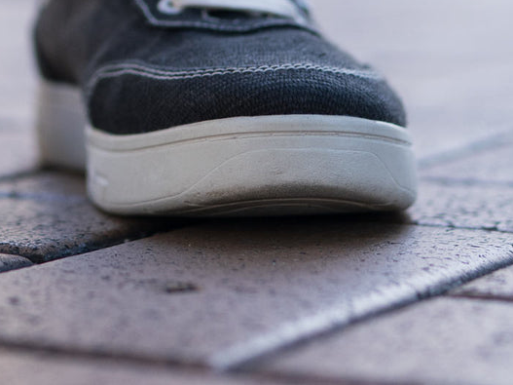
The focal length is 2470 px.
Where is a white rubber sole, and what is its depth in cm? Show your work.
Pixel: (234, 162)
Edge pixels: (41, 147), (415, 173)
Span in pixels = √((415 − 41)² + (173 − 147)²) = 375 px
Physical span ≈ 12.5 cm
Depth = focal length × physical span ÷ span in pixels = 2470 × 12.5 ÷ 375 = 82.3 cm
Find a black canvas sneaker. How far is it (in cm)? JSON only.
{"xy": [202, 46], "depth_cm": 86.4}
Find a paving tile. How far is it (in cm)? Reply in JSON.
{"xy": [207, 290], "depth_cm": 74.2}
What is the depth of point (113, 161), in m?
0.860
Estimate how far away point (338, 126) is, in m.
0.820
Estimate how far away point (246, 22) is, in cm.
87.6
